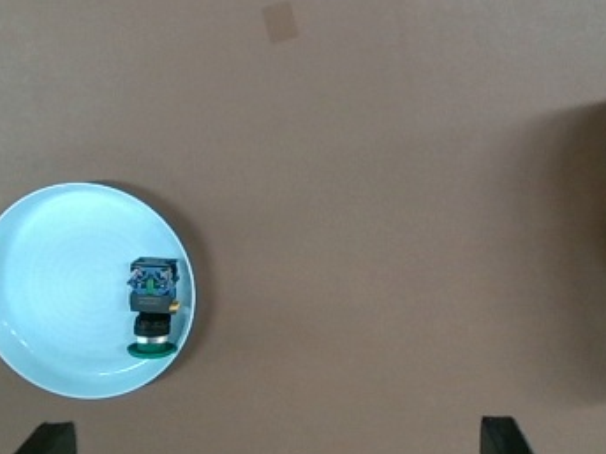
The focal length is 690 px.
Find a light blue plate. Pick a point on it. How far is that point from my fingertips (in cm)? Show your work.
Where the fingertips would meet: pixel (283, 432), depth ≈ 16.4 cm
Light blue plate: pixel (57, 256), depth ≈ 57.6 cm
Forward = object depth − fingertip depth = 57.6 − 16.4 = 41.2 cm
Right of the fingertips ≈ -21.7 cm
Down from the fingertips ≈ 0.7 cm
Total distance = √(forward² + right² + down²) = √(41.2² + (-21.7)² + 0.7²) = 46.6 cm
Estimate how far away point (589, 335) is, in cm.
57.3
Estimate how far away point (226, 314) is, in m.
0.58
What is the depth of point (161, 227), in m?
0.57
